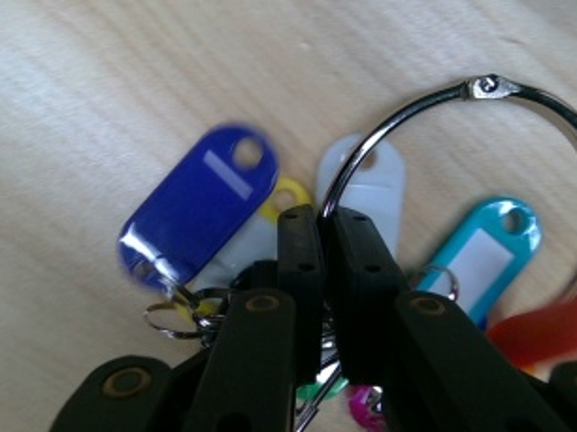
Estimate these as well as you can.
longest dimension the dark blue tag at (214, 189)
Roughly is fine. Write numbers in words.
Five centimetres.

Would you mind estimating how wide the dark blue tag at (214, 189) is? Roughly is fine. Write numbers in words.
Two centimetres.

